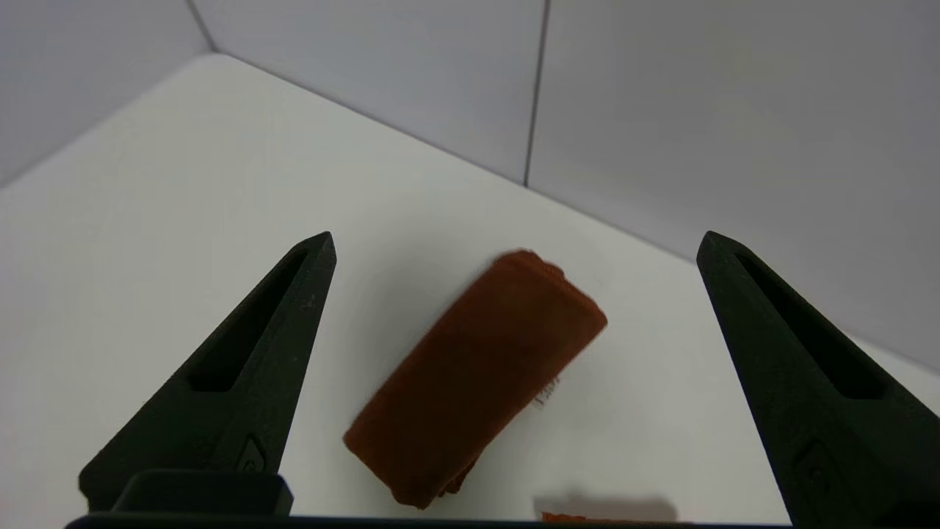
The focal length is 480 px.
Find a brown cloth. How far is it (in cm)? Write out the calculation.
Pixel: (507, 336)
Endpoints: (381, 480), (563, 276)
Size in the image = sqrt((563 - 381)**2 + (480 - 276)**2) = 273 px
Actual size ~ 19.4 cm
Distance from the camera = focal length * actual size / size in the image = 480 * 19.4 / 273 = 34.1 cm
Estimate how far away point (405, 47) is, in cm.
41.0
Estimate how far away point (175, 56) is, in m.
0.532
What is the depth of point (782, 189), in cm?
31.2
